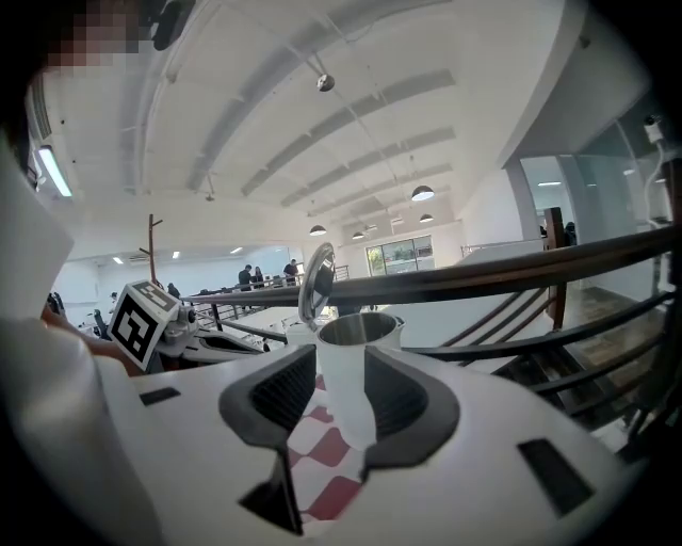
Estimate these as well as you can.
What's the z-distance of point (412, 130) from the camera? I need it in m.
2.76 meters.
How distant is point (252, 154) from point (412, 130)? I need it in m.
3.61 meters.
Is point (468, 348) more in the foreground than point (294, 192)? Return a boolean.
True
